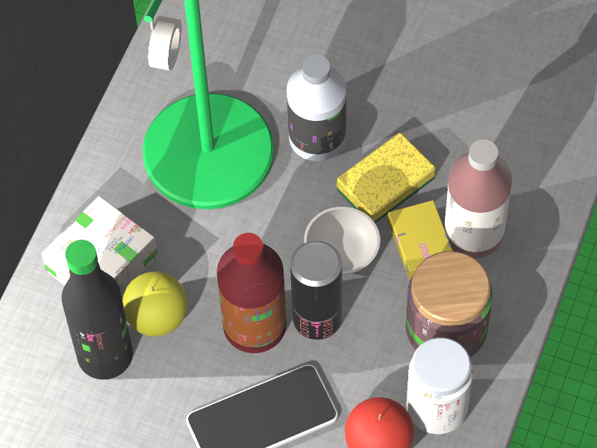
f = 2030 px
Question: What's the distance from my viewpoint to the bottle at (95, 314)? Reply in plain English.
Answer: 2.04 m or so.

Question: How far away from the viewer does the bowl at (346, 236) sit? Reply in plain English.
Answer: 2.24 m, roughly.

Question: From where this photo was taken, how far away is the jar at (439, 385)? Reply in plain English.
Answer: Somewhere near 2.03 m.

